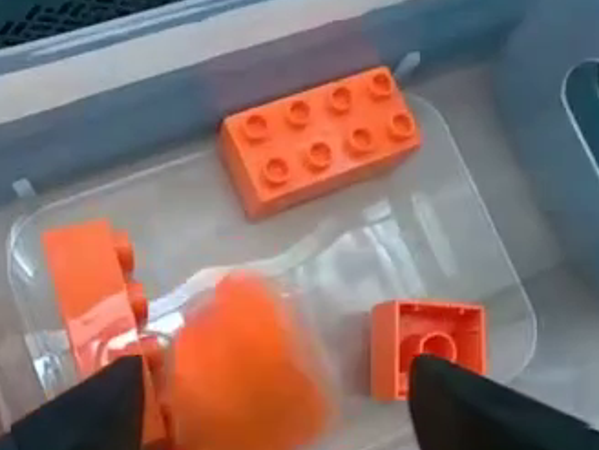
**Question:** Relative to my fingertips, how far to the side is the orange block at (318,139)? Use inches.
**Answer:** right: 0.9

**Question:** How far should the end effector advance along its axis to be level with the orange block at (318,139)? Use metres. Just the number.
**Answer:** 0.109

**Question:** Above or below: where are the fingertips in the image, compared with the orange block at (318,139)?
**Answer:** below

